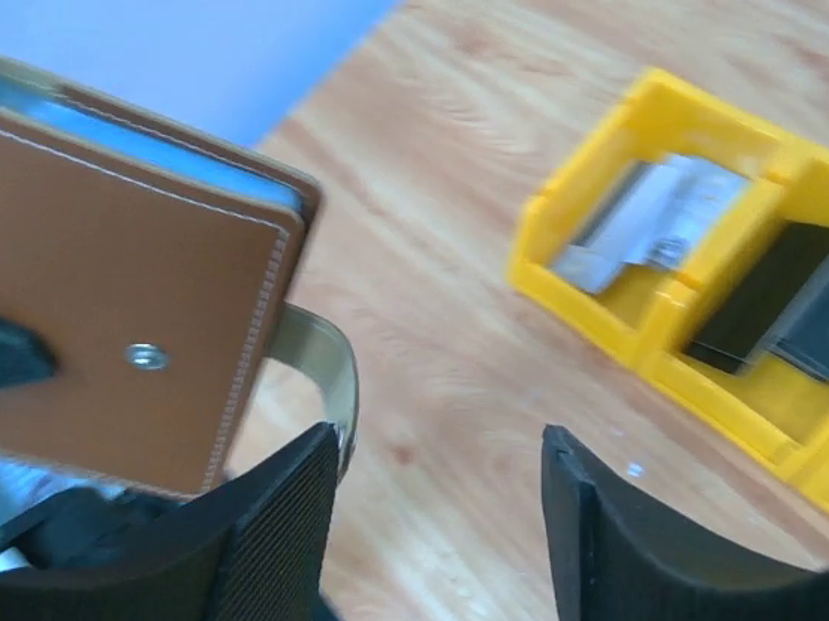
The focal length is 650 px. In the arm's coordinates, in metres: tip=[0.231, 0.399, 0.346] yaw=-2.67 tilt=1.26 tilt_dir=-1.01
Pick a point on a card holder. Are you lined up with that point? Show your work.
Card holder: pixel (112, 240)
Spot straight below the gripper: (582, 554)
Gap right in the image ≈ -0.053 m
Gap up in the image ≈ 0.032 m
Image right, in the arm's axes = (cos(yaw), sin(yaw)) = (cos(-2.67), sin(-2.67)) = (-0.891, -0.454)
Image up, in the arm's axes = (-sin(yaw), cos(yaw)) = (0.454, -0.891)
Move = gap right × image right + gap up × image up = -0.053 × (-0.891, -0.454) + 0.032 × (0.454, -0.891) = (0.062, -0.004) m
Target = tip + move = (0.231, 0.399) + (0.062, -0.004) = (0.293, 0.395) m
Distance to move = √(0.062² + (-0.004)²) = 0.062 m
Lined up (within 0.02 m)? 0.062 ≥ 0.02, so no
